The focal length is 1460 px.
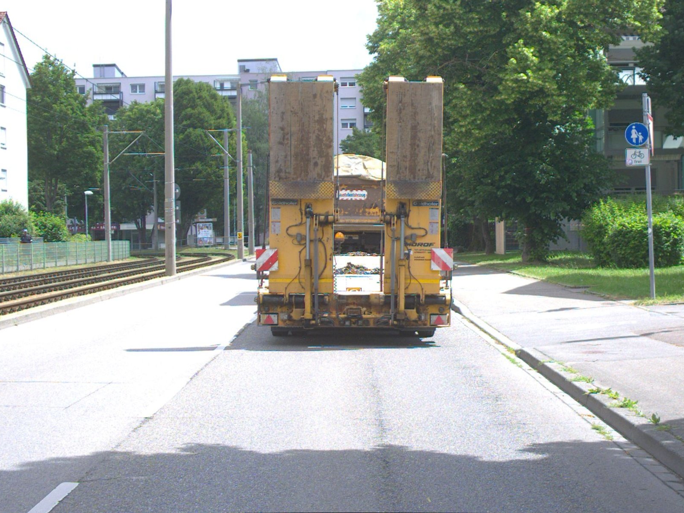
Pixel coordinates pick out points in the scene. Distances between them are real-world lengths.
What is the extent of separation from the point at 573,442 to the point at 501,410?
6.10 feet

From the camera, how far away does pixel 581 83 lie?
48575mm

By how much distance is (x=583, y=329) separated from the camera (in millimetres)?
21150

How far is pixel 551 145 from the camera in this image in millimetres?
50550

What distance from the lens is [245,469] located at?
30.4ft

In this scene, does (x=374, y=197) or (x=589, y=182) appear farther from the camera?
(x=589, y=182)

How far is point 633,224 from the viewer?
144 ft

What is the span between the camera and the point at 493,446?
1047cm

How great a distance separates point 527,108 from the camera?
2038 inches

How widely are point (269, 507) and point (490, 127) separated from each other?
4189 cm

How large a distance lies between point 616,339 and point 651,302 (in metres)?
6.99

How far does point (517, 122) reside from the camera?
51.4 metres

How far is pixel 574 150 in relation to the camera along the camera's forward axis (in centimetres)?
5100

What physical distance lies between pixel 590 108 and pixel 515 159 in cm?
428

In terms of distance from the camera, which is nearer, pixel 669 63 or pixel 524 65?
pixel 524 65

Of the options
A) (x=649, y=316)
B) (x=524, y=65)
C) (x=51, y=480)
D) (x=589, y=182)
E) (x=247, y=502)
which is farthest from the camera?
(x=589, y=182)

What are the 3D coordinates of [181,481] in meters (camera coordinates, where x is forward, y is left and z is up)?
(8.82, 0.97, -1.34)

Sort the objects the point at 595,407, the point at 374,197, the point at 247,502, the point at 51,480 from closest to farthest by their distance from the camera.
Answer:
the point at 247,502 → the point at 51,480 → the point at 595,407 → the point at 374,197

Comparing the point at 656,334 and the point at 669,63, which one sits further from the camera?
the point at 669,63

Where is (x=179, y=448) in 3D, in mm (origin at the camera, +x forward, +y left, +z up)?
(10120, 1124, -1318)

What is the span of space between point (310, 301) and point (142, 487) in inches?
391

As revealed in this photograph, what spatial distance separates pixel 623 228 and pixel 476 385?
30.4 metres

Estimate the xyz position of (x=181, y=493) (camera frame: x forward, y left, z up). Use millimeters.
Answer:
(8492, 926, -1362)
